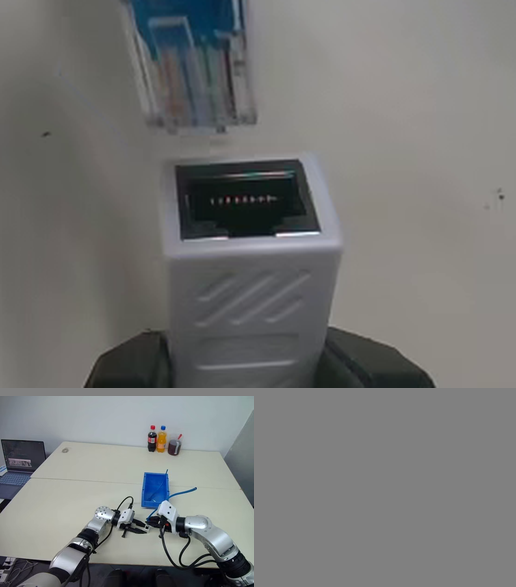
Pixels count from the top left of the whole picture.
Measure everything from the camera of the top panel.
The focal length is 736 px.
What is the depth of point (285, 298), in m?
0.088
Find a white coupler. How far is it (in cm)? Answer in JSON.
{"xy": [244, 292], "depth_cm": 8.7}
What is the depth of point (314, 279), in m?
0.086
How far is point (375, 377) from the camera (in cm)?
8.0
